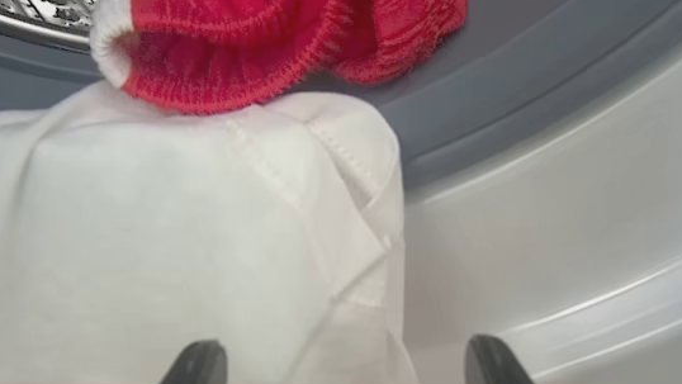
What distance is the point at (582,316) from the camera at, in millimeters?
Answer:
188 millimeters.
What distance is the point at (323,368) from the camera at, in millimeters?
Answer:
138 millimeters.
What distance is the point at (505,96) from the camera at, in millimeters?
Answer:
148 millimeters.
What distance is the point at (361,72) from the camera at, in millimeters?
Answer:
150 millimeters.
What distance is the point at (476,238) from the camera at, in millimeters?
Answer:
178 millimeters.
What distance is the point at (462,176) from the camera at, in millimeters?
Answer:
165 millimeters.
